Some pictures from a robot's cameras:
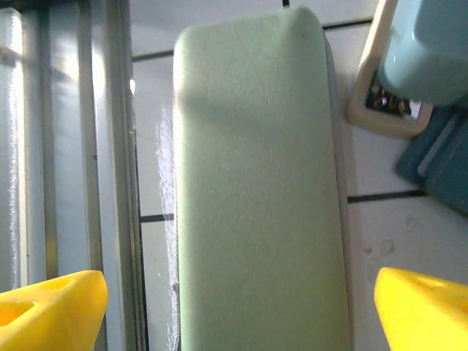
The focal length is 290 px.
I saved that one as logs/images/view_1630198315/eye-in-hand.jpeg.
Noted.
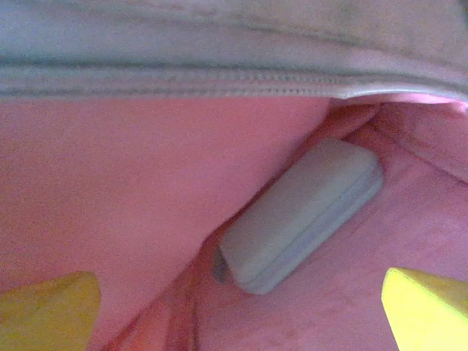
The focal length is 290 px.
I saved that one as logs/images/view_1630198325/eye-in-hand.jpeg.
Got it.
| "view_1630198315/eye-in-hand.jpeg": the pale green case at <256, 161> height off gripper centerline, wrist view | Up: 27 mm. |
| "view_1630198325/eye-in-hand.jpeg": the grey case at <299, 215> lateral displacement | Right: 53 mm. |
